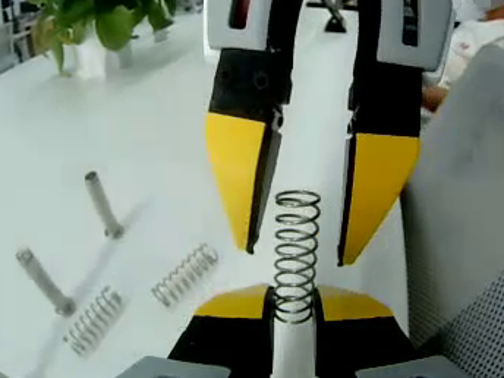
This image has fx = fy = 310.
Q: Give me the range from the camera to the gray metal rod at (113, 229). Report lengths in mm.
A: 215 millimetres.
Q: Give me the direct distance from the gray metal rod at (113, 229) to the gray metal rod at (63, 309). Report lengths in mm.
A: 81 millimetres.
